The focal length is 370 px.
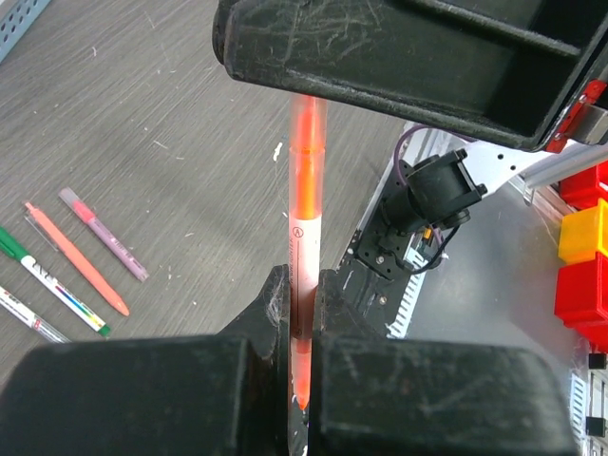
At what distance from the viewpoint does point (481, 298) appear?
0.59m

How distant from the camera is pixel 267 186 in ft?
1.58

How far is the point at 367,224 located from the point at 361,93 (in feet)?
1.50

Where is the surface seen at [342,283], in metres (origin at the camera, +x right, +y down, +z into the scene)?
(0.049, 0.070, 0.485)

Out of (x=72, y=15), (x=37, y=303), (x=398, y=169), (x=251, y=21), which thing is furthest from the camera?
(x=398, y=169)

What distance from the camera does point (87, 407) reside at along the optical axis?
0.104 feet

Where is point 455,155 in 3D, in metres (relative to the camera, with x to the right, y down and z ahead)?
(0.170, -0.084, 0.418)

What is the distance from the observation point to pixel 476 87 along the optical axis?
91mm

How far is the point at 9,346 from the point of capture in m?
0.32

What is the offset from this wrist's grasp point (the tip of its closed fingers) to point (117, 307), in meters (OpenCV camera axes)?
(-0.178, 0.058, 0.206)

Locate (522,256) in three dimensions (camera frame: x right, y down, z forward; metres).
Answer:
(0.397, 0.048, 0.672)

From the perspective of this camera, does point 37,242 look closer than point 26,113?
Yes

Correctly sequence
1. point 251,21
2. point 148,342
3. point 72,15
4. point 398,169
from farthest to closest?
point 398,169 > point 72,15 > point 251,21 > point 148,342

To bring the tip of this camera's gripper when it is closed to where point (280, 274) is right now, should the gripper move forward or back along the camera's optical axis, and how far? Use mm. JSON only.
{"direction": "back", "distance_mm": 18}

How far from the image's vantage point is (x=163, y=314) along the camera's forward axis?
0.38 metres

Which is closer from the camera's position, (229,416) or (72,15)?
(229,416)

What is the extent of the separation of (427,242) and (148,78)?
45.1 centimetres

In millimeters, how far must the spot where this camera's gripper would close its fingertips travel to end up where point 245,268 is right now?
293

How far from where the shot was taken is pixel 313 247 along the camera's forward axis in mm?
113

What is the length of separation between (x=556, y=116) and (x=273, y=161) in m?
0.43

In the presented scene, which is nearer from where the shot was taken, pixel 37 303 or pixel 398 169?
pixel 37 303

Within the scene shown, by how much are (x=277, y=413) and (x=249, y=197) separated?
41.4 cm

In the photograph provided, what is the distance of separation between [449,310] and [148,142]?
18.45 inches

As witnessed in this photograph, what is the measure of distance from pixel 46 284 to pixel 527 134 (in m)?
0.39

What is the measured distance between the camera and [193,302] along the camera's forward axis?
1.295ft

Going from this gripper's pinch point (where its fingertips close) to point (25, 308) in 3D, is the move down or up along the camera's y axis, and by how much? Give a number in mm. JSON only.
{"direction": "down", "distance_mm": 52}

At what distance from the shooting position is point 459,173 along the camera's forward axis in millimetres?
420
